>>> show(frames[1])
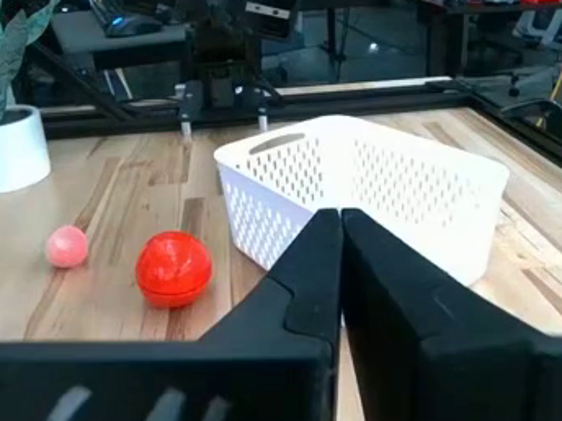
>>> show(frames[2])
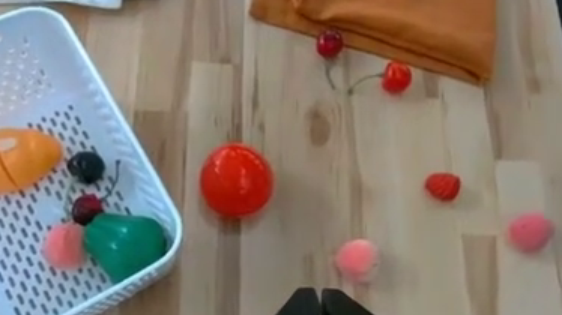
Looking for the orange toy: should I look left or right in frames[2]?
Left
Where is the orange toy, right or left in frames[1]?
Left
